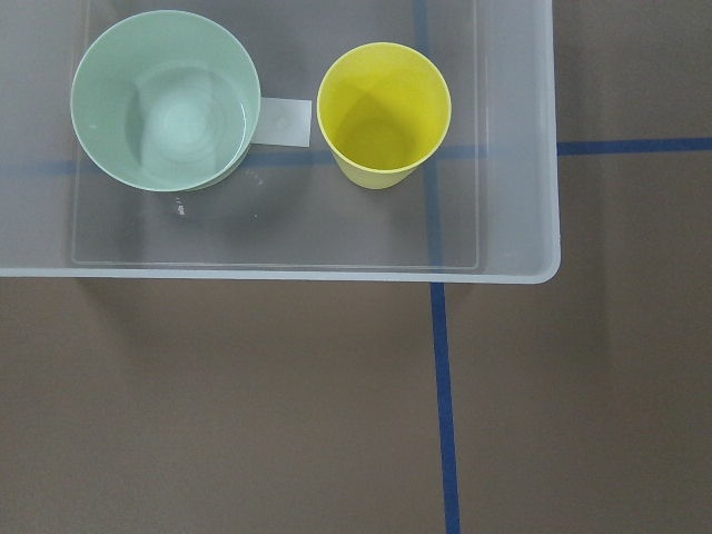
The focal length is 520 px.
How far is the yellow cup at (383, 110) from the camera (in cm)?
33.0
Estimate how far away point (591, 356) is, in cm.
37.0
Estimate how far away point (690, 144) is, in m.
0.39
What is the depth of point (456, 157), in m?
0.38
